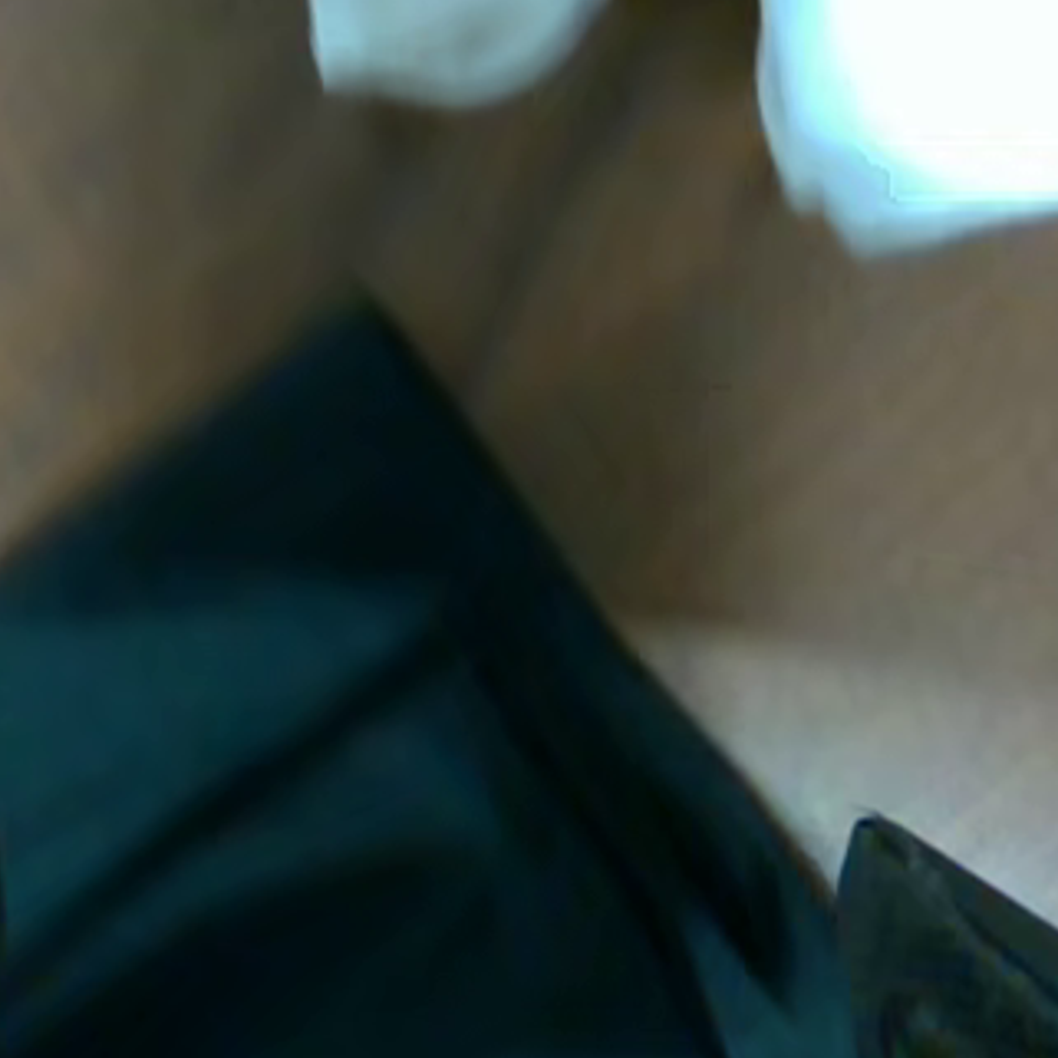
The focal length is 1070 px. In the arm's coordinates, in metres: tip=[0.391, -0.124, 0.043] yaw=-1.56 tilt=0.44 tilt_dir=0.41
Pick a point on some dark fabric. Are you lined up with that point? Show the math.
Dark fabric: pixel (403, 878)
Going straight down, the gripper lands at: (491, 754)
Gap right in the picture: about -0.012 m
Gap up in the picture: about -0.018 m
Picture right, in the arm's axes = (cos(yaw), sin(yaw)) = (cos(-1.56), sin(-1.56)) = (0.011, -1.000)
Picture up, in the arm's axes = (-sin(yaw), cos(yaw)) = (1.000, 0.011)
Move = gap right * picture right + gap up * picture up = -0.012 * (0.011, -1.000) + (-0.018) * (1.000, 0.011) = (-0.018, 0.012) m
Target = tip + move = (0.391, -0.124) + (-0.018, 0.012) = (0.373, -0.112) m
Length of the move = sqrt((-0.018)^2 + 0.012^2) = 0.022 m
Lined up (within 0.02 m)? 0.022 >= 0.02, so no
